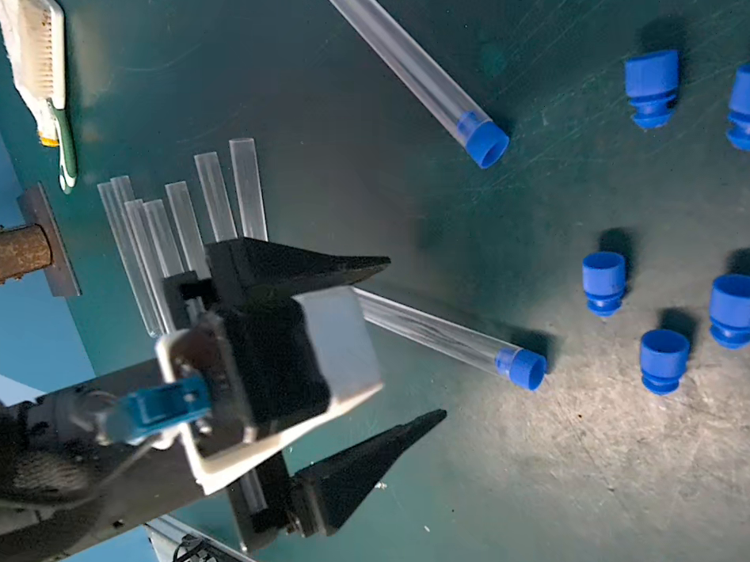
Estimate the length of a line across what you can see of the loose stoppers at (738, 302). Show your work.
Actual size ≈ 2.3 cm
Opposite edges: (729, 348), (744, 275)
Size in pixels = √((744 - 729)² + (348 - 275)²) = 75 px
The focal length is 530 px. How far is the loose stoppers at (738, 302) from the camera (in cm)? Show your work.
Distance from the camera = focal length · actual size / size in pixels = 530 · 2.3 / 75 = 16.3 cm
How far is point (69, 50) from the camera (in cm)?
49.5
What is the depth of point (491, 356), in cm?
25.8
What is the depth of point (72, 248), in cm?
67.3
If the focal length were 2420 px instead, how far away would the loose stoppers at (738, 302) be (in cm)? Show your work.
Distance from the camera = focal length · actual size / size in pixels = 2420 · 2.3 / 75 = 74.2 cm
